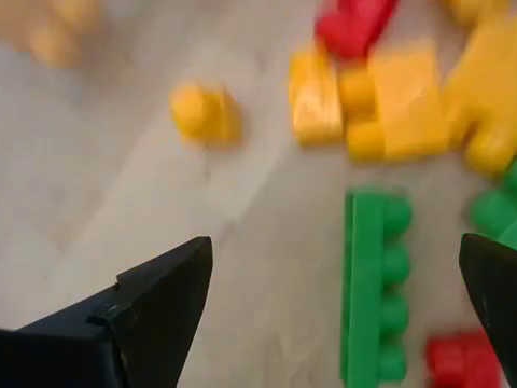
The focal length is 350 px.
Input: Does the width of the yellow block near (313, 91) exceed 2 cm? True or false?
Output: True.
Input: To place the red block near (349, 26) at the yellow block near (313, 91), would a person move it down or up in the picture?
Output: Down.
